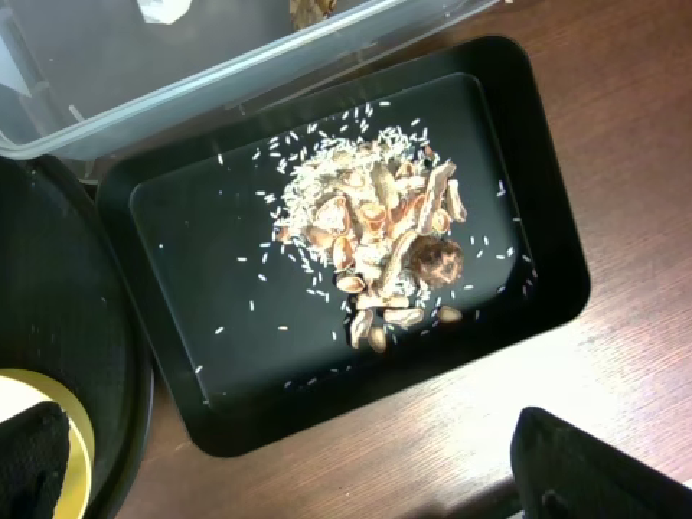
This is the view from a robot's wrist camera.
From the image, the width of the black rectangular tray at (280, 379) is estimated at 27.4cm.
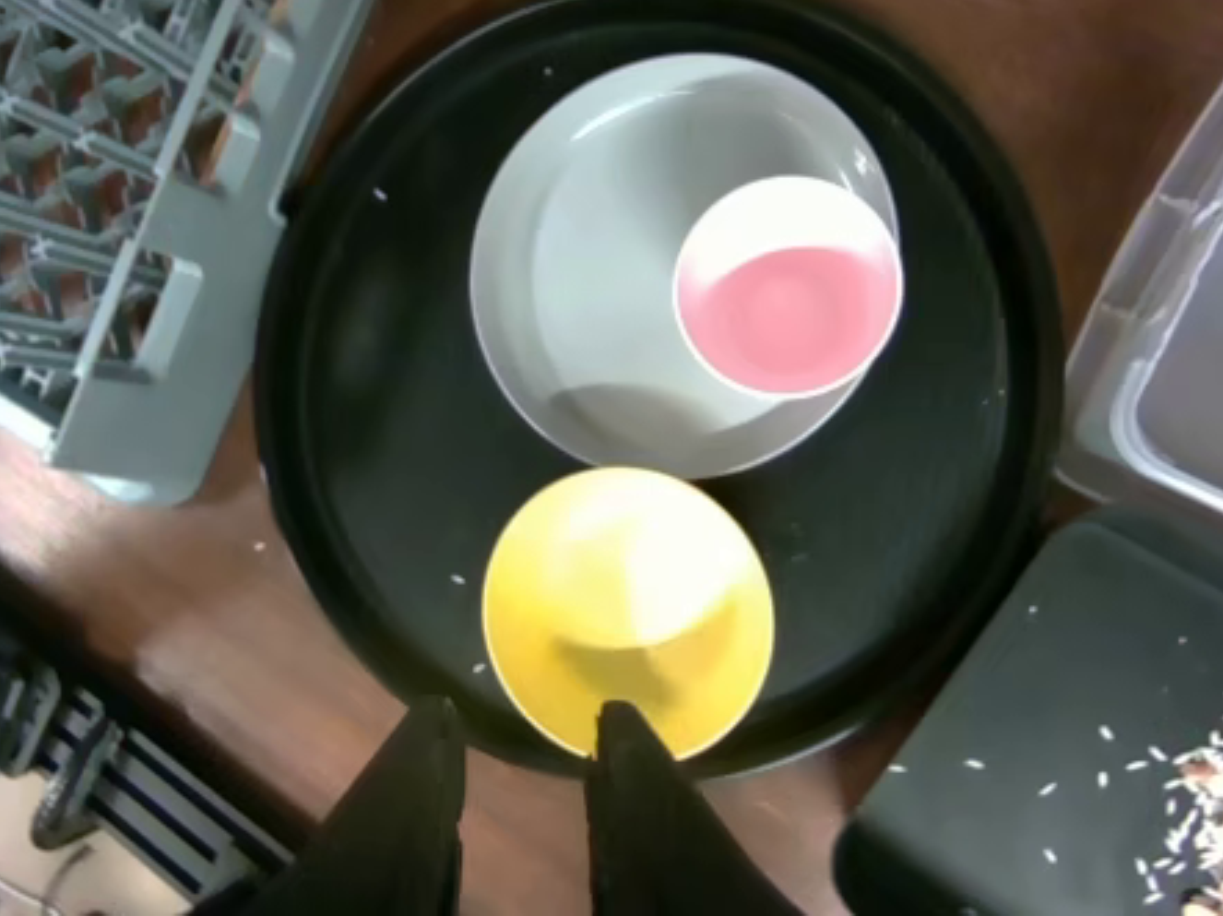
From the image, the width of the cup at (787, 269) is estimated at 7.6cm.
